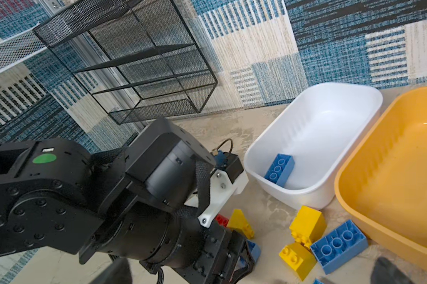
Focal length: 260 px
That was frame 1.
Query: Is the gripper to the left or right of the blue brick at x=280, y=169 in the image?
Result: left
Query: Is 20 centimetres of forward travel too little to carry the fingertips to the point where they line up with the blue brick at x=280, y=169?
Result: yep
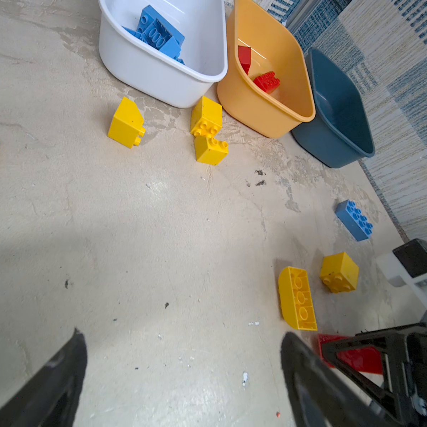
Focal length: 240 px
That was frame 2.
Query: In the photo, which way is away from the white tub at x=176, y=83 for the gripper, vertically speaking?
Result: down
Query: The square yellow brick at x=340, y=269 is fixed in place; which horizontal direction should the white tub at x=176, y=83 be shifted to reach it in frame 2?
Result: right
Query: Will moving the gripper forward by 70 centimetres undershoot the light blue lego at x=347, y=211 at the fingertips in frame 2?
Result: nope
